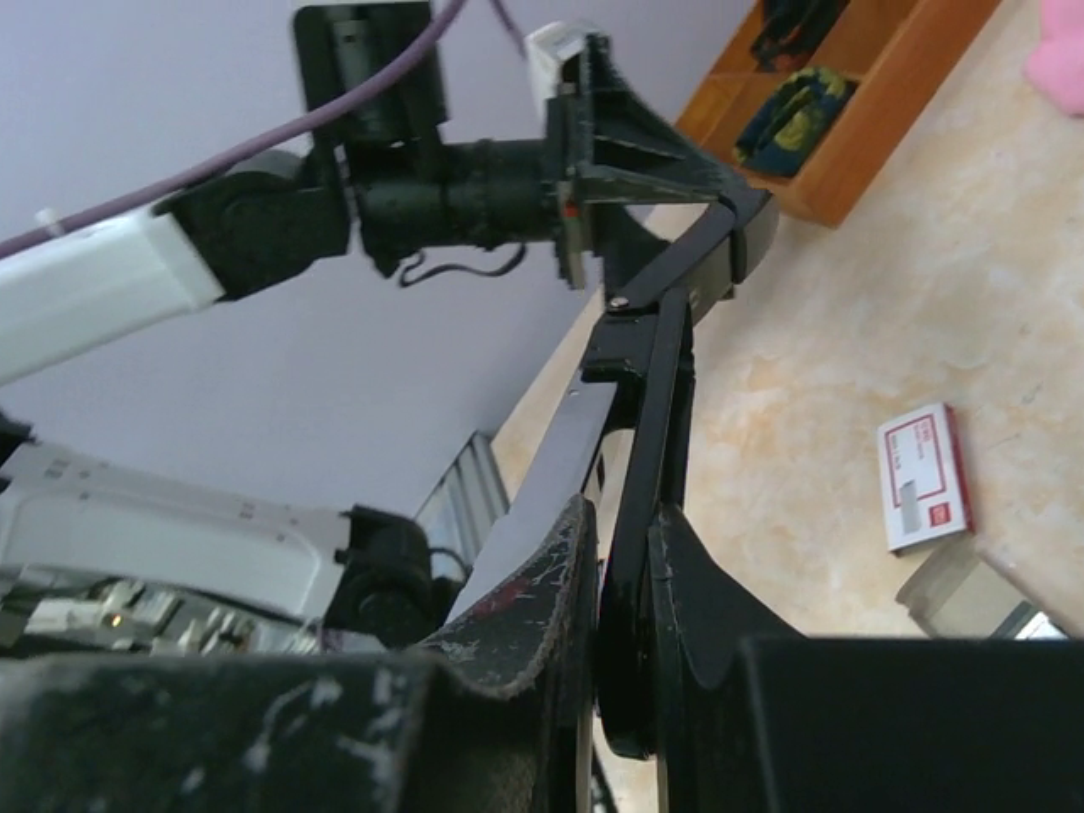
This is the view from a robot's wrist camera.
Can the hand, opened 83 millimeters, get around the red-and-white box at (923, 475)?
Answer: yes
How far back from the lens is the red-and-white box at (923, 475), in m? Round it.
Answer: 0.35 meters
